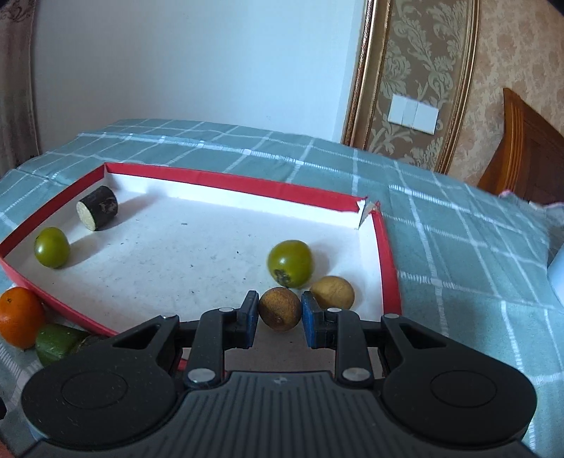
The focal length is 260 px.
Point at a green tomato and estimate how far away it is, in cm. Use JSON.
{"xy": [290, 260], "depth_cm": 17.5}
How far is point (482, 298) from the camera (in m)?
0.203
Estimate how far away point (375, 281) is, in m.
0.190
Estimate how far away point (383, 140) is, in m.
0.726
